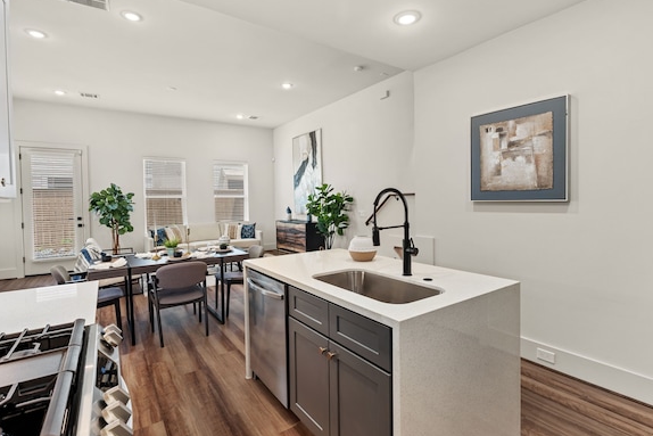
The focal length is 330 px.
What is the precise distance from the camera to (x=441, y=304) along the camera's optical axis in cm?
138

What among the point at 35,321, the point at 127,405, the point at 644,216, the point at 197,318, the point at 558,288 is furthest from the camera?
the point at 197,318

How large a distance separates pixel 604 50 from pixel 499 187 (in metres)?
1.17

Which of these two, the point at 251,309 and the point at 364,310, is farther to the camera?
the point at 251,309

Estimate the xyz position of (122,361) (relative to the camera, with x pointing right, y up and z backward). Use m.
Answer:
(-1.75, -1.22, -2.90)

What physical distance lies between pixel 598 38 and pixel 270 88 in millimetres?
4016

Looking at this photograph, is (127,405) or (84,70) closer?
(127,405)

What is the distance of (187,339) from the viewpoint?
3315 millimetres

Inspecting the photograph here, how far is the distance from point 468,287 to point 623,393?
1691 millimetres

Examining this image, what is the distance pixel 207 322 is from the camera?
3.42 metres

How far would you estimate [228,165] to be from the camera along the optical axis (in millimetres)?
7700

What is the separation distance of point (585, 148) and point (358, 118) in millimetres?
3503

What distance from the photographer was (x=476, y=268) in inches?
122

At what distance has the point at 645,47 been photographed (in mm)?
2036

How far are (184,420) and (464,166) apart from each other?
9.88 ft

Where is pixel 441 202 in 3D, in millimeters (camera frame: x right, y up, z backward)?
(1200, 168, -3376)

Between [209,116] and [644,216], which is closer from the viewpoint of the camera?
[644,216]

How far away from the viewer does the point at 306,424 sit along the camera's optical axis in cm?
186

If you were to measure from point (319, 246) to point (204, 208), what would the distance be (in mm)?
2861

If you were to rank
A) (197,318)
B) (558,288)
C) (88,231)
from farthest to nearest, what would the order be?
(88,231) > (197,318) > (558,288)

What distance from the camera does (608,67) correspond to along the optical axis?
2204 mm

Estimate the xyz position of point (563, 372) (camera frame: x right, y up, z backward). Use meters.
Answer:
(1.84, -1.20, -2.54)

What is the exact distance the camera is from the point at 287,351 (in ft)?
6.61
